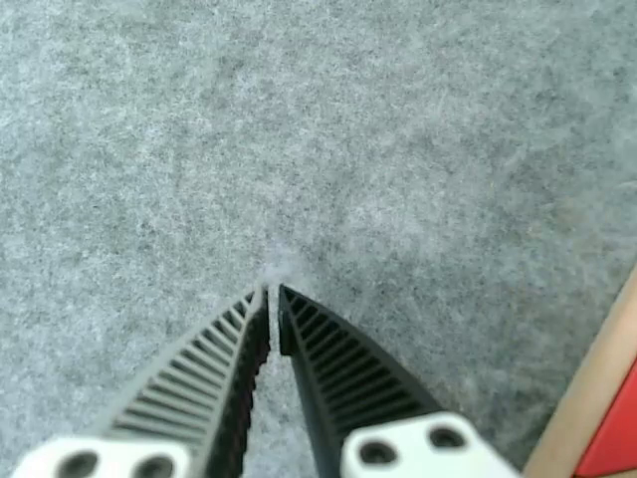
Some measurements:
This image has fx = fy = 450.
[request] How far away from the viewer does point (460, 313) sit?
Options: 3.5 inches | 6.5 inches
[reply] 6.5 inches
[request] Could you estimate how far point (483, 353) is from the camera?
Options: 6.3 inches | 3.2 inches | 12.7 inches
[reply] 6.3 inches
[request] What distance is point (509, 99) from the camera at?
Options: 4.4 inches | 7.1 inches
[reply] 7.1 inches
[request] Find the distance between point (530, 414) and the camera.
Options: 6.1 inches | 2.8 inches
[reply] 6.1 inches
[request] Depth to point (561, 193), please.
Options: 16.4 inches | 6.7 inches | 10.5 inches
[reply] 6.7 inches
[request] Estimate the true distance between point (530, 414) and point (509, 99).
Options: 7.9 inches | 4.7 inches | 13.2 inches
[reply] 4.7 inches
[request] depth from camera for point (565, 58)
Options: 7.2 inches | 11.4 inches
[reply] 7.2 inches
